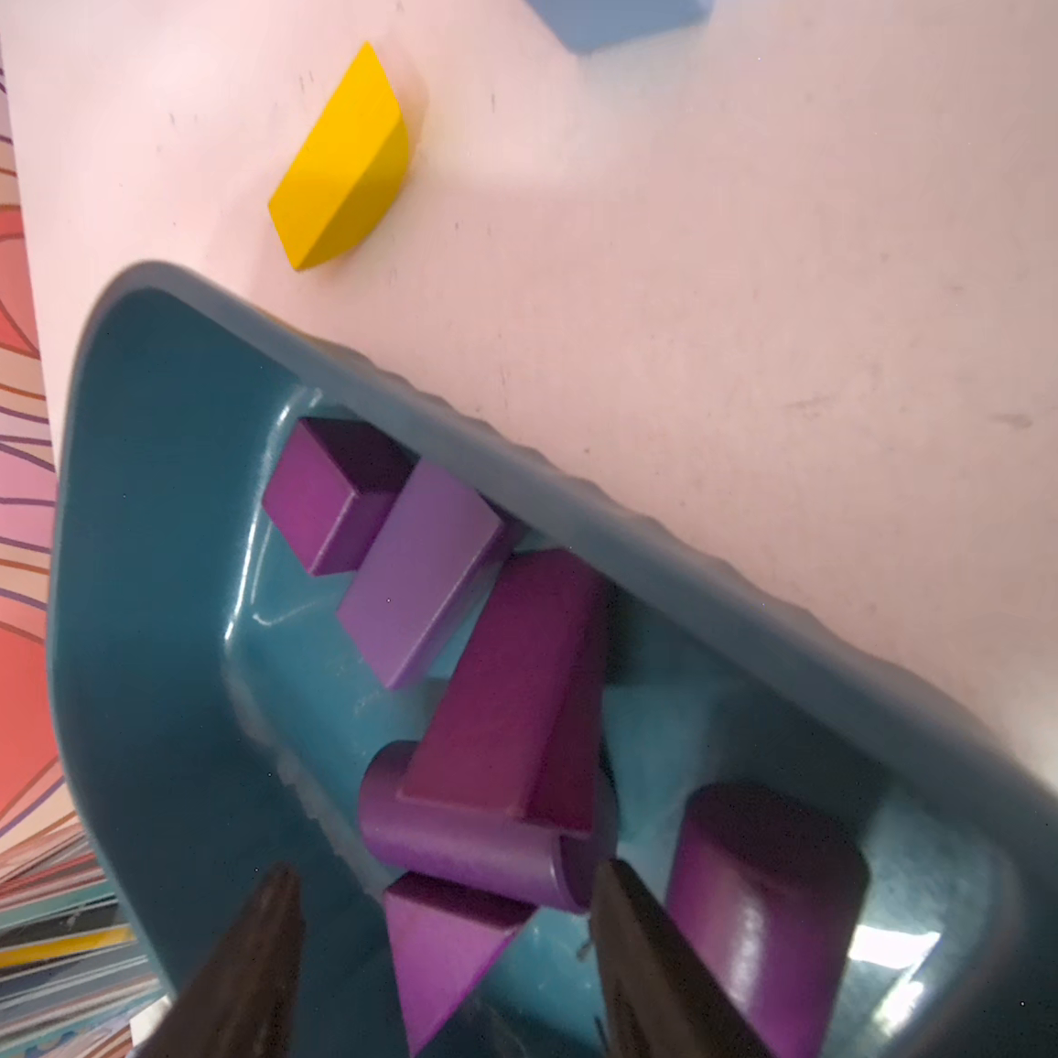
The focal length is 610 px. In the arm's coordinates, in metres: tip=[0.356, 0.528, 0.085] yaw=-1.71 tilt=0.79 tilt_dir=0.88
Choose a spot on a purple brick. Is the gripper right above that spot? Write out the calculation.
Purple brick: at (337, 482)
Where the gripper would land: (565, 806)
Error right in the image ≈ -0.072 m
Error up in the image ≈ 0.060 m
Image right, in the arm's axes = (cos(yaw), sin(yaw)) = (cos(-1.71), sin(-1.71)) = (-0.139, -0.990)
Image up, in the arm's axes = (-sin(yaw), cos(yaw)) = (0.990, -0.139)
Move = error right * image right + error up * image up = -0.072 * (-0.139, -0.990) + 0.060 * (0.990, -0.139) = (0.069, 0.063) m
Target = tip + move = (0.356, 0.528) + (0.069, 0.063) = (0.425, 0.591) m
Distance to move = sqrt(0.069^2 + 0.063^2) = 0.093 m
Lined up (within 0.02 m)? 0.093 >= 0.02, so no
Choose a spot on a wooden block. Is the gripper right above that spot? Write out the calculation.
Wooden block: at (337, 192)
Where the gripper would land: (565, 806)
Error right in the image ≈ -0.085 m
Error up in the image ≈ 0.138 m
Image right, in the arm's axes = (cos(yaw), sin(yaw)) = (cos(-1.71), sin(-1.71)) = (-0.139, -0.990)
Image up, in the arm's axes = (-sin(yaw), cos(yaw)) = (0.990, -0.139)
Move = error right * image right + error up * image up = -0.085 * (-0.139, -0.990) + 0.138 * (0.990, -0.139) = (0.148, 0.065) m
Target = tip + move = (0.356, 0.528) + (0.148, 0.065) = (0.504, 0.593) m
Distance to move = sqrt(0.148^2 + 0.065^2) = 0.162 m
Lined up (within 0.02 m)? 0.162 >= 0.02, so no
